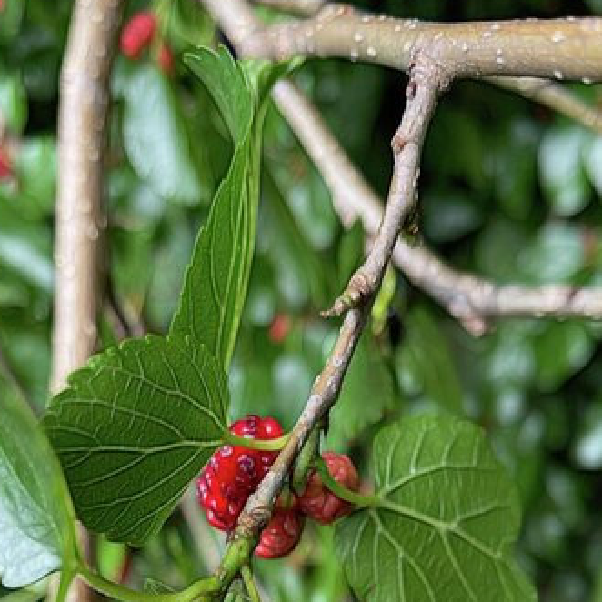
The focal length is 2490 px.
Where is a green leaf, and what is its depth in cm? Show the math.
Location: (228, 211)
Edges: (224, 368), (246, 66)
Apparent size = sqrt((246 - 224)^2 + (368 - 66)^2) = 303 px
Actual size ≈ 5.2 cm
Distance from the camera = focal length * actual size / apparent size = 2490 * 5.2 / 303 = 42.7 cm
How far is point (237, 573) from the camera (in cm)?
40.0
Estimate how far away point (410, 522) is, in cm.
47.4
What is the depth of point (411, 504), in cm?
47.4
